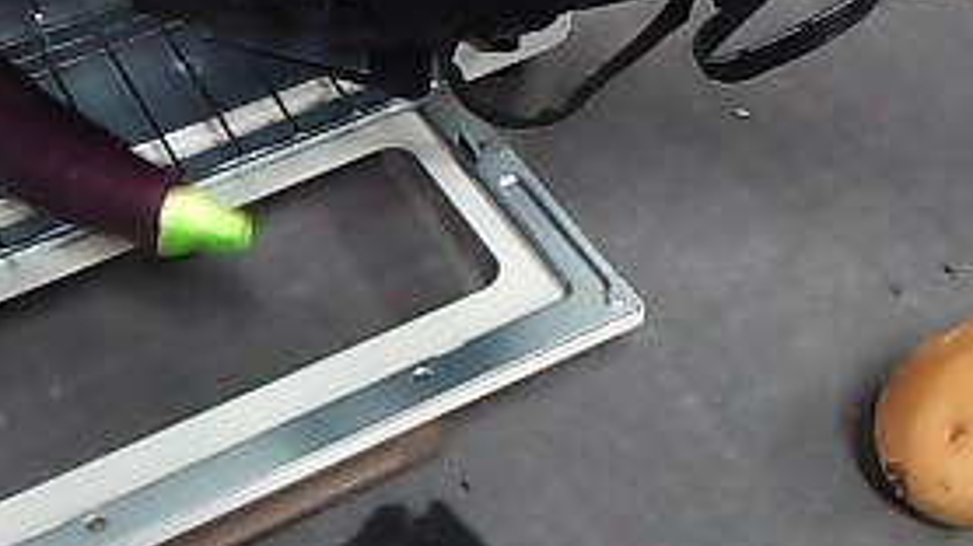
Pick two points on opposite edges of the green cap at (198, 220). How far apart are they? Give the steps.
Physical size ≈ 3.2 cm
Endpoints: (159, 220), (250, 220)
Size in the image = 250 − 159 = 91 px
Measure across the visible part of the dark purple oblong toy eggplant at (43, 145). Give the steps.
Physical size ≈ 3.6 cm
Endpoints: (14, 191), (67, 109)
Size in the image = √((67 − 14)² + (191 − 109)²) = 98 px
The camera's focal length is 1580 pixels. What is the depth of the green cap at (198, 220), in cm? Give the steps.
Distance from the camera = focal length × physical size / size in the image = 1580 × 3.2 / 91 = 55.6 cm
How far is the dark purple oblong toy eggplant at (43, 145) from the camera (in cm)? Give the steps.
Distance from the camera = focal length × physical size / size in the image = 1580 × 3.6 / 98 = 58.0 cm
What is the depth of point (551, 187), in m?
0.67
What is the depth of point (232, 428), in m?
0.55
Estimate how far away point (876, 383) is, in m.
0.59
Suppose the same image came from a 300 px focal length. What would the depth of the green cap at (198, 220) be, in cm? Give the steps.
Distance from the camera = focal length × physical size / size in the image = 300 × 3.2 / 91 = 10.5 cm
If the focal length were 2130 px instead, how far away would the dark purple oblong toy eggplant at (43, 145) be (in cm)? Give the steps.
Distance from the camera = focal length × physical size / size in the image = 2130 × 3.6 / 98 = 78.2 cm
